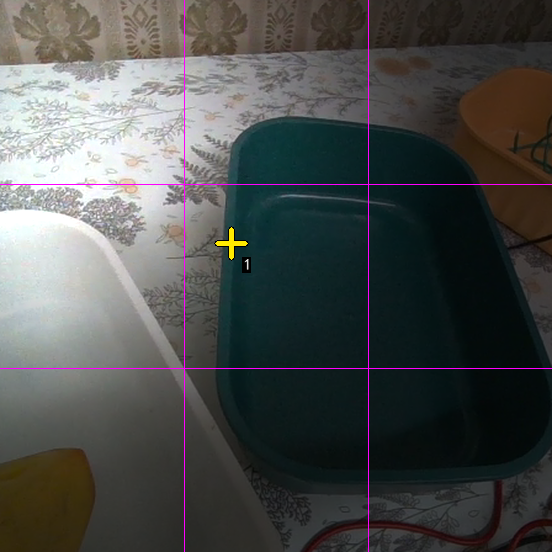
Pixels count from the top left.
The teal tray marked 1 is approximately 163 millimetres in width.
